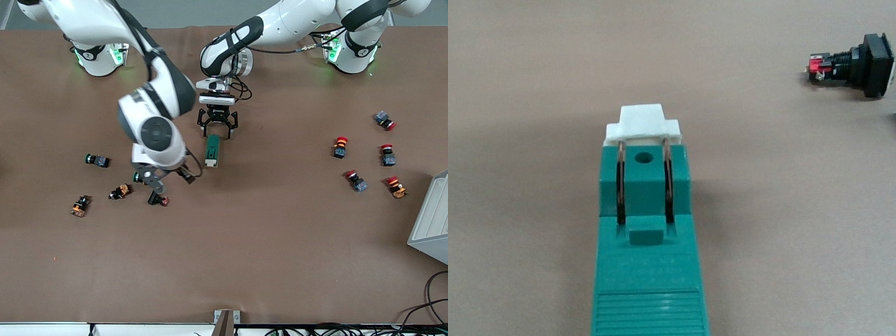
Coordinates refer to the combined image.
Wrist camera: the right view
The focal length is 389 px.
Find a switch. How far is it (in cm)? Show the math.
Pixel: (648, 278)
Opposite edges: (597, 249), (697, 249)
Span in pixels = 697 - 597 = 100 px
Physical span ≈ 4.2 cm
Distance = focal length * physical span / span in pixels = 389 * 4.2 / 100 = 16.3 cm
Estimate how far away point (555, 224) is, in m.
0.219
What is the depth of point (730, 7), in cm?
47.7
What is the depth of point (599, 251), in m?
0.163
